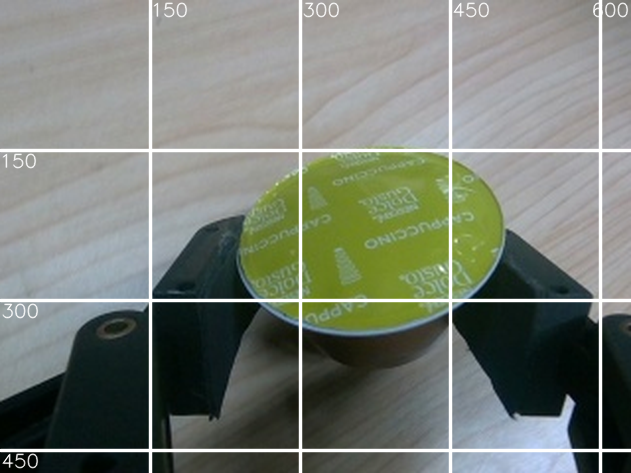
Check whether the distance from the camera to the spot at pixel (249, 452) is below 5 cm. nope
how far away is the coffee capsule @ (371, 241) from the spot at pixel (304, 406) roughly 5.7 cm
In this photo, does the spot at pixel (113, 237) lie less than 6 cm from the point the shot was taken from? nope
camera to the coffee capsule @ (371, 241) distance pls roughly 7.8 cm
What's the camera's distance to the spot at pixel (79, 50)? roughly 15.8 cm
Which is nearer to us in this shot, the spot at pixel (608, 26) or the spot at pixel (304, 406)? the spot at pixel (304, 406)
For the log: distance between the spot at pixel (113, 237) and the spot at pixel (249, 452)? roughly 7.3 cm
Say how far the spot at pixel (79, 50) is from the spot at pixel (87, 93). roughly 2.2 cm
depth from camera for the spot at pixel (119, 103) roughly 14.9 cm
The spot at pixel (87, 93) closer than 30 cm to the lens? yep
